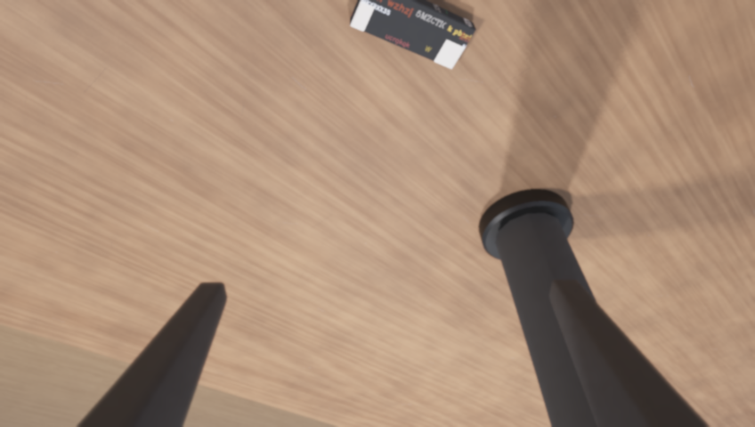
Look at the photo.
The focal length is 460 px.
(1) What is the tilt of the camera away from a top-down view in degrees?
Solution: 46°.
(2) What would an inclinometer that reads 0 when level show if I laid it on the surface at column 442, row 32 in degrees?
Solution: 0°.
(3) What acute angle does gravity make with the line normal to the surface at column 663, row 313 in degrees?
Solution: 0°.
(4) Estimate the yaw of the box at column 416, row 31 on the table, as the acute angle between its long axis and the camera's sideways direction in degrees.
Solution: 25°.
